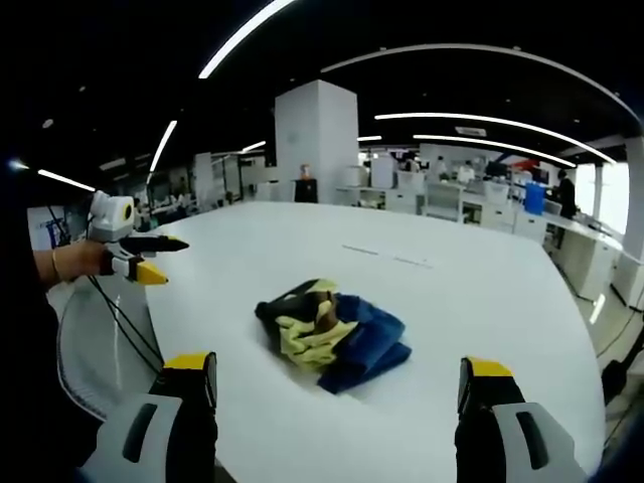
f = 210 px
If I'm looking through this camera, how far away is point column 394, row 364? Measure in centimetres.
Approx. 25.6cm
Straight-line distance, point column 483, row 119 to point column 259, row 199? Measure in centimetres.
Approx. 511.8cm
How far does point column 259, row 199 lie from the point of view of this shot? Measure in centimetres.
Approx. 203.8cm
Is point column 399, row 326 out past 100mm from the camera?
Yes
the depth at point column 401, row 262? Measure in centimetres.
Approx. 55.4cm
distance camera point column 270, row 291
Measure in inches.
Approx. 17.6in
